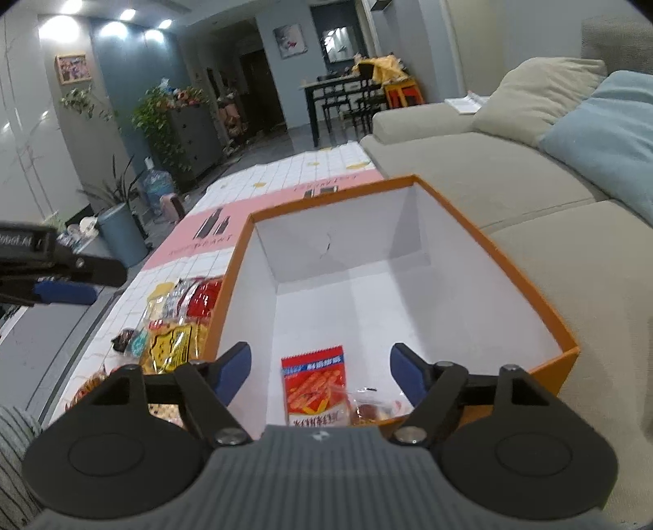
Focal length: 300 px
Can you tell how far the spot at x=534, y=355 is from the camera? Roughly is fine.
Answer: 16 cm
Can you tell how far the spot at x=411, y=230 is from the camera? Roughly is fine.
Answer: 39 cm
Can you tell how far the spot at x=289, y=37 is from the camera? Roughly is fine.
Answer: 383 cm
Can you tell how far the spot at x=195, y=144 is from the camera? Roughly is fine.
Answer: 304 cm
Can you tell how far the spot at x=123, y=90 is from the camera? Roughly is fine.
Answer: 211 cm
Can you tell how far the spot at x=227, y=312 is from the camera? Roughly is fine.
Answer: 21 cm
